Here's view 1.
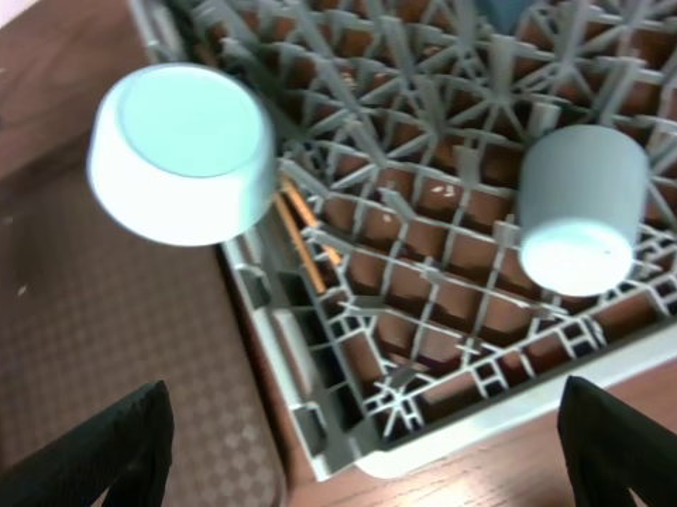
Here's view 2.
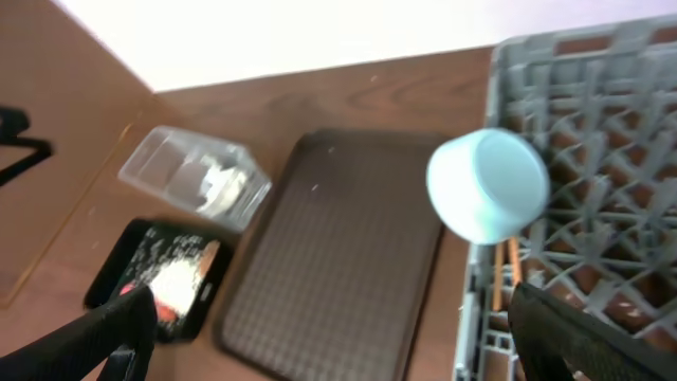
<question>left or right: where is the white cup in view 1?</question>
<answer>Left</answer>
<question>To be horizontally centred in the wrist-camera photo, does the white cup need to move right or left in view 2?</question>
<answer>Left</answer>
